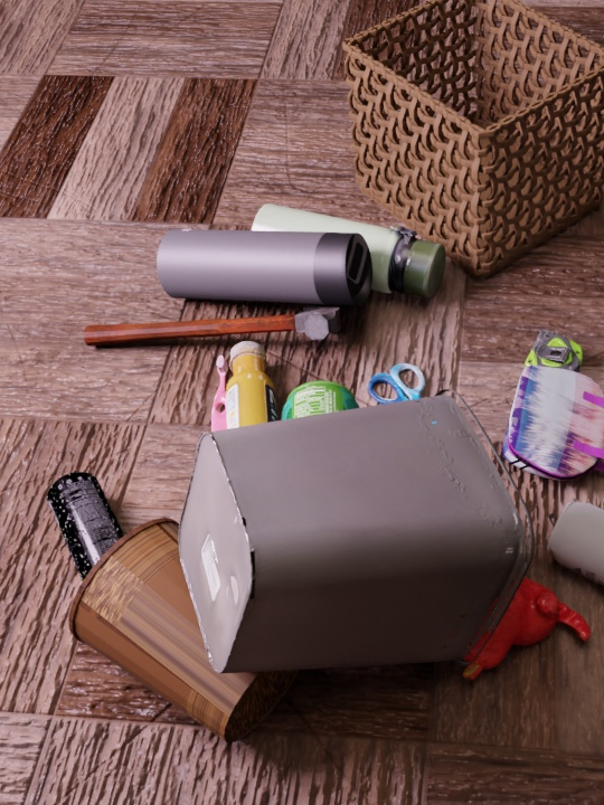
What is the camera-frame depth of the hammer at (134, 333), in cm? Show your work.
Opposite edges: (84, 330), (338, 323)
True size parallel to the image plane ≈ 28.9 cm
Size in pixels = √((338 − 84)² + (330 − 323)²) = 254 px
Focal length ≈ 1030 px
Depth = focal length × true size ÷ size in pixels = 1030 × 28.9 ÷ 254 = 117.2 cm
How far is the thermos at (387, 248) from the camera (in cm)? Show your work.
Opposite edges: (250, 228), (444, 263)
True size parallel to the image plane ≈ 23.7 cm
Size in pixels = √((444 − 250)² + (263 − 228)²) = 197 px
Depth = focal length × true size ÷ size in pixels = 1030 × 23.7 ÷ 197 = 123.9 cm
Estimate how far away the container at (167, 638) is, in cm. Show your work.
Opposite edges: (101, 558), (276, 705)
True size parallel to the image plane ≈ 19.9 cm
Size in pixels = √((276 − 101)² + (705 − 558)²) = 229 px
Depth = focal length × true size ÷ size in pixels = 1030 × 19.9 ÷ 229 = 89.5 cm
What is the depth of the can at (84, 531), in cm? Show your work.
Opposite edges: (61, 476), (98, 562)
True size parallel to the image plane ≈ 9.1 cm
Size in pixels = √((98 − 61)² + (562 − 476)²) = 94 px
Depth = focal length × true size ÷ size in pixels = 1030 × 9.1 ÷ 94 = 99.7 cm
